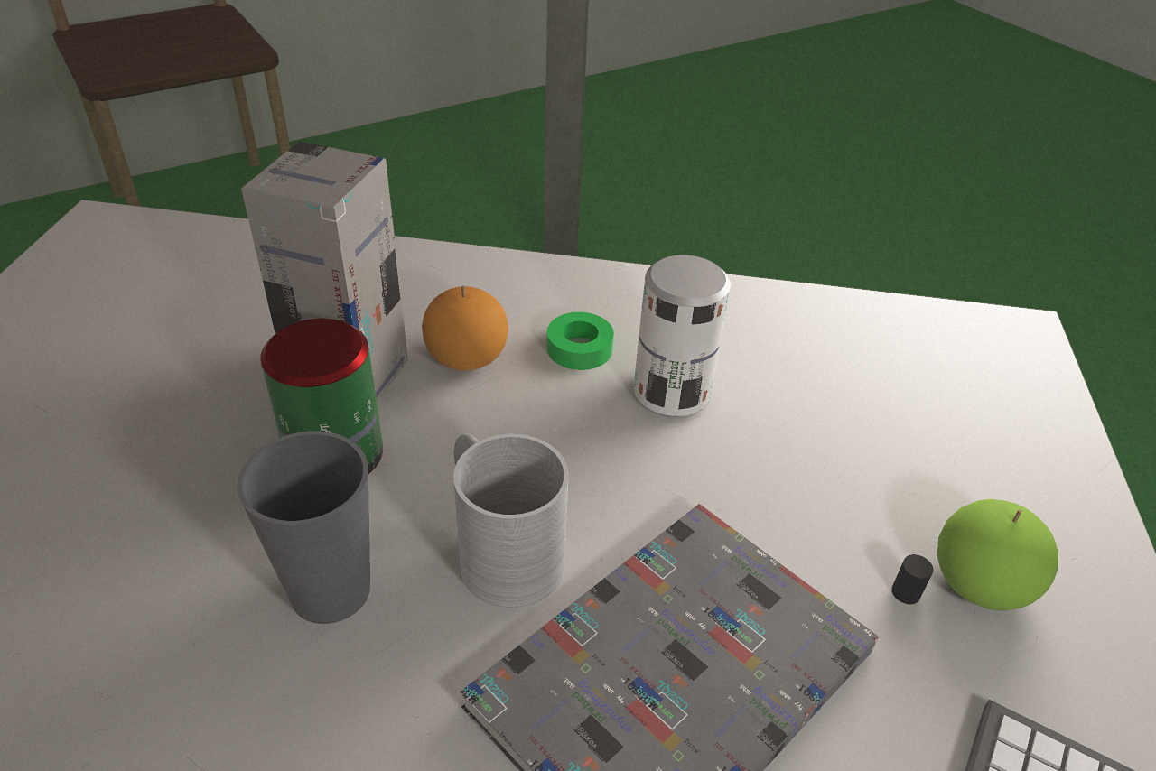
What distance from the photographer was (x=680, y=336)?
2.294ft

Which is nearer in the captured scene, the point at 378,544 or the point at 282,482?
the point at 282,482

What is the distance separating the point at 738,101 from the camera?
315.1 cm

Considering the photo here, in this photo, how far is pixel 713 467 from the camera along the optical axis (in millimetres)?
719

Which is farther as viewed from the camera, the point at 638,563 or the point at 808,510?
the point at 808,510

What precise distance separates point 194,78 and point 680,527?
74.54 inches

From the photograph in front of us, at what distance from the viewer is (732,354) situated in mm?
826

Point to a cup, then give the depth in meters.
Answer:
(324, 543), 0.536 meters

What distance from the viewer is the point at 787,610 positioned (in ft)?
1.965

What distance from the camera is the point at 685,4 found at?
3313 millimetres

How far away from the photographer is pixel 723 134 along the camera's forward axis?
9.714 feet

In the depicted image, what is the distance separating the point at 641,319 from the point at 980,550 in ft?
0.970

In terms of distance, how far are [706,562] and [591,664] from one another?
114mm

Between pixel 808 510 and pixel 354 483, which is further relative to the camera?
pixel 808 510

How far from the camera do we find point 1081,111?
3199 millimetres

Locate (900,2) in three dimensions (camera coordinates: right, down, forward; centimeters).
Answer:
(138.8, -164.8, 392.0)

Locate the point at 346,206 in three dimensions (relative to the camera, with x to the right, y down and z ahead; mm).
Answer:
(-161, -124, 632)

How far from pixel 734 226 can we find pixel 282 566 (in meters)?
2.150
